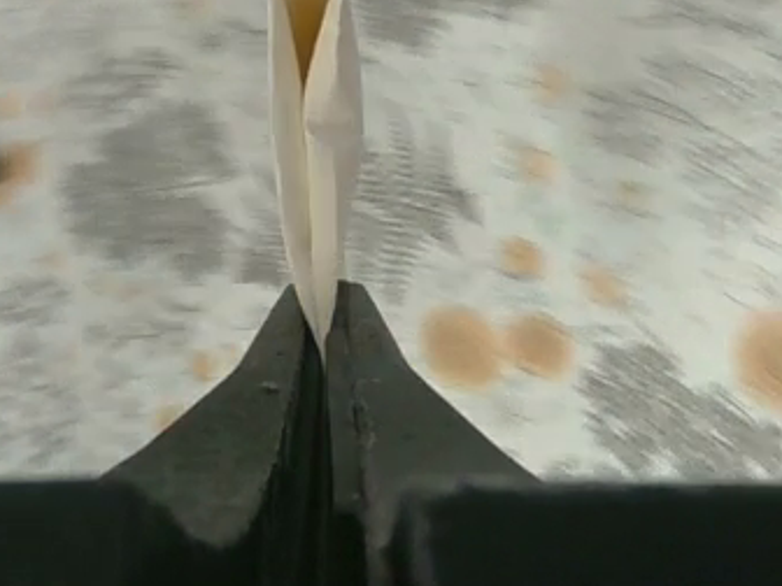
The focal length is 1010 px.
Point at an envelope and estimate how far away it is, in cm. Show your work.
Location: (313, 33)
Endpoints: (273, 141), (361, 141)
Apparent span = 361 − 273 = 88 px
Real span ≈ 1.2 cm
Depth = focal length × real span ÷ apparent span = 1010 × 1.2 ÷ 88 = 13.8 cm
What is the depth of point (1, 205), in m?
0.67
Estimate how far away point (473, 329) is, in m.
0.46
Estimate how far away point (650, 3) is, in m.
0.39
